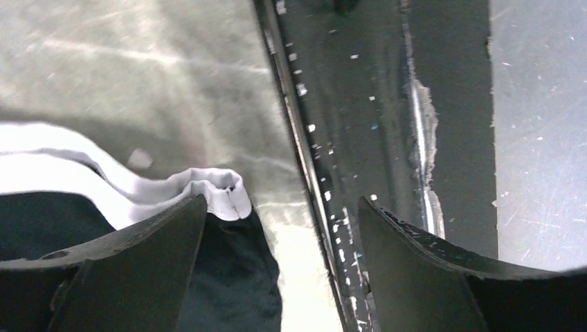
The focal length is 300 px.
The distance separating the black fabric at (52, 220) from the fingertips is 10.5 centimetres.
